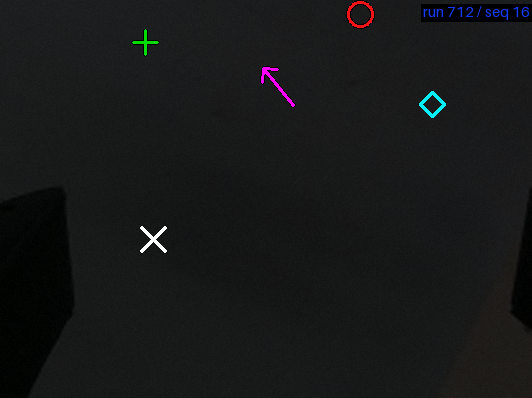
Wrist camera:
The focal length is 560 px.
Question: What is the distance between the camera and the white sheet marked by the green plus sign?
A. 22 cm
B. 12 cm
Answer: B

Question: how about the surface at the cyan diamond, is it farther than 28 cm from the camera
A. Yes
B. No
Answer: B

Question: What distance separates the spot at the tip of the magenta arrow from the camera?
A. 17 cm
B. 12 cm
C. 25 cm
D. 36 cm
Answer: B

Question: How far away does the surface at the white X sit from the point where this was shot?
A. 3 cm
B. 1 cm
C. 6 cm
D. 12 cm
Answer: D

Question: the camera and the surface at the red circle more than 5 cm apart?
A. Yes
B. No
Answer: A

